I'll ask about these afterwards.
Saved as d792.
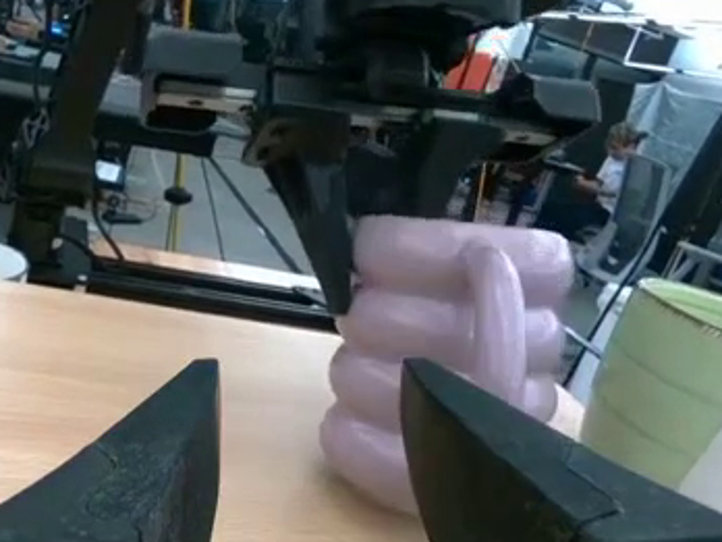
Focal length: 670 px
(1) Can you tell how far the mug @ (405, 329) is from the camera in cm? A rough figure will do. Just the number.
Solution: 25
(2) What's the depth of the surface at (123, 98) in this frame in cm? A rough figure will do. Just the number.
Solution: 109
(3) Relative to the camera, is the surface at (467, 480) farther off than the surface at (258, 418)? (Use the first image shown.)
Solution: No.
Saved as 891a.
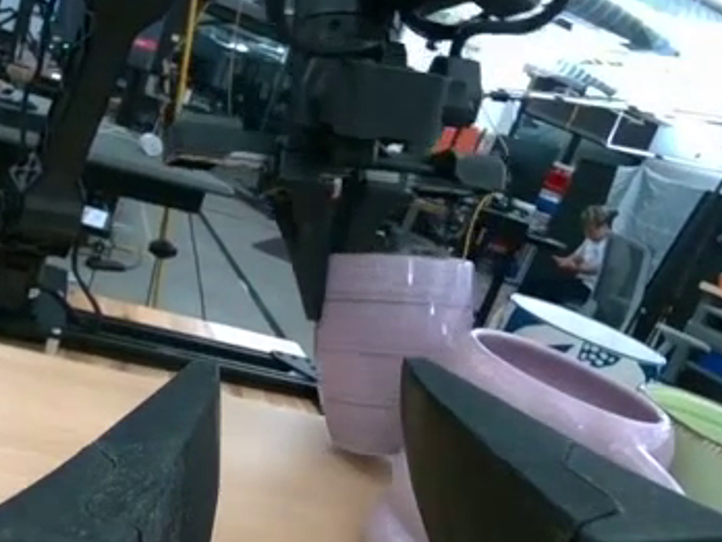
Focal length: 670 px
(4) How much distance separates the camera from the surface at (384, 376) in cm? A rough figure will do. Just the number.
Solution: 33
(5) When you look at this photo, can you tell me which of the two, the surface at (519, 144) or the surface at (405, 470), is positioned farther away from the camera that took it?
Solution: surface at (519, 144)
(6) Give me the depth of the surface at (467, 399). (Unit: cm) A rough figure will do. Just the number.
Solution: 9
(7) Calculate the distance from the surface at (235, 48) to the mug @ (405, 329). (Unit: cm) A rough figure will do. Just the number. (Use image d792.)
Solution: 12
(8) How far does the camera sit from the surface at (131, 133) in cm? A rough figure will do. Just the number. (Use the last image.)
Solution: 126
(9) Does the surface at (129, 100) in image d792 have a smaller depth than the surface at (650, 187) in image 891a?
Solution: Yes.
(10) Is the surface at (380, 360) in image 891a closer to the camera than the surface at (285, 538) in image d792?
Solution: No.
